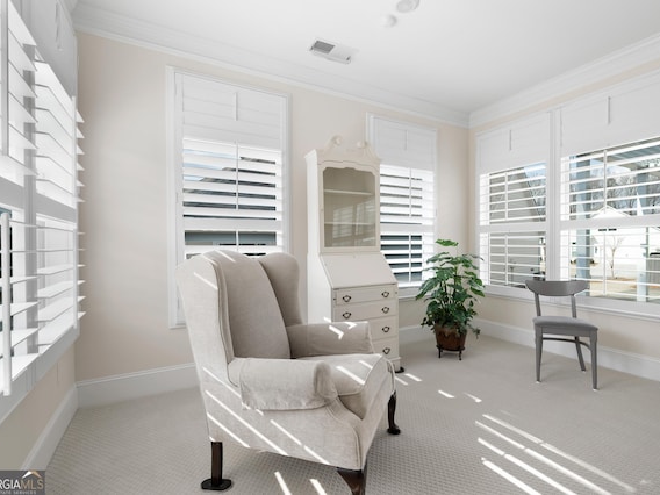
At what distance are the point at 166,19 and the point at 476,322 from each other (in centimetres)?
430

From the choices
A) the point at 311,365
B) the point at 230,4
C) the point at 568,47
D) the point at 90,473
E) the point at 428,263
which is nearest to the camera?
the point at 311,365

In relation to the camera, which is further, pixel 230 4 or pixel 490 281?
pixel 490 281

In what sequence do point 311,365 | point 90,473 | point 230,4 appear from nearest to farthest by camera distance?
point 311,365
point 90,473
point 230,4

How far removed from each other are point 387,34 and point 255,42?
42.0 inches

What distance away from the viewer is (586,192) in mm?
3287

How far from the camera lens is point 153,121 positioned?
2789 millimetres

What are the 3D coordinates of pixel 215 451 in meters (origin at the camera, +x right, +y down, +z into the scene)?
(-0.53, 0.95, 1.70)

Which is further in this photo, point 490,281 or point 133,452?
point 490,281

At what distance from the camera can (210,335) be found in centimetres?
159

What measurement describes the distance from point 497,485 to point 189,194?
8.92 ft

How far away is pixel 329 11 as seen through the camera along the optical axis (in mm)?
2521

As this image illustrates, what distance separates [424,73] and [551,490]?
3327 millimetres

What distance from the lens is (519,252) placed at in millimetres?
3896

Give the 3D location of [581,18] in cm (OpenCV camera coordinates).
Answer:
(183, -167, 256)

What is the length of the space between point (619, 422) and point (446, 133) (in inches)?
129

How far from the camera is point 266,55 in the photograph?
3141 millimetres

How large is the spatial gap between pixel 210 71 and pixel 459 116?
2.91 meters

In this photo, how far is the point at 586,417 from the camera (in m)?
2.25

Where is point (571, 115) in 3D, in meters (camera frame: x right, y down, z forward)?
(2.34, -1.28, 3.42)

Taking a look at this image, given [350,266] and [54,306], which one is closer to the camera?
[54,306]

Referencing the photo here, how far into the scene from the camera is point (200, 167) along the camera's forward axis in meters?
2.94

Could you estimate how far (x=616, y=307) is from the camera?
3.08 m
